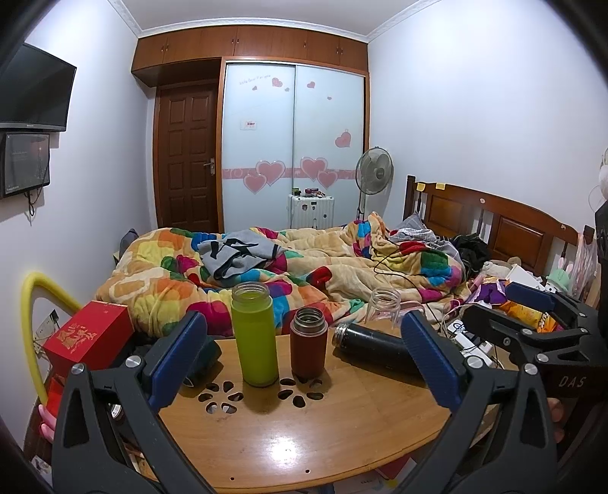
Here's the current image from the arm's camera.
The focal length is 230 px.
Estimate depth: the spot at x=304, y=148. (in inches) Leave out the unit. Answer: 86.5
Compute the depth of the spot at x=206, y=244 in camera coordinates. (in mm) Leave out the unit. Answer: 956
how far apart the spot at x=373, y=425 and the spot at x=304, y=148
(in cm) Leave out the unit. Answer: 229.7
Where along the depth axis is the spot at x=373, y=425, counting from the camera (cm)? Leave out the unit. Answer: 26.7
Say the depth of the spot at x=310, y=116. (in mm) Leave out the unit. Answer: 2090
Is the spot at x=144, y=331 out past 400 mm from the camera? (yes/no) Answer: yes
